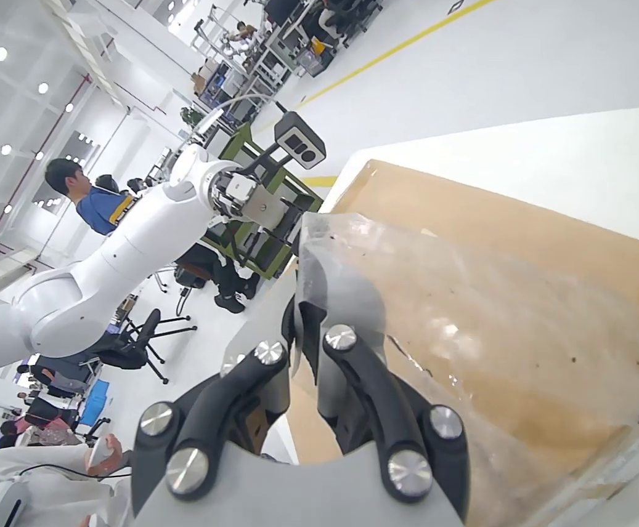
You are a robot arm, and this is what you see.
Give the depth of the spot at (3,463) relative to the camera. The range from the camera to the spot at (3,463) is 62.4 centimeters.
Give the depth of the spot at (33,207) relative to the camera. The range from the camera to the spot at (33,207) is 481.0 centimeters.
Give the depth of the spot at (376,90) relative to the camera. The range from the camera to the spot at (376,90) is 247.5 centimeters.
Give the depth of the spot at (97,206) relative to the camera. The range from the camera to the spot at (97,206) is 152.1 centimeters.
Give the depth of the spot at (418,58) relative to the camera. The range from the camera to the spot at (418,58) is 223.1 centimeters.
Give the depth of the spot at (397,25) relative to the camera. The range from the camera to the spot at (397,25) is 285.6 centimeters.
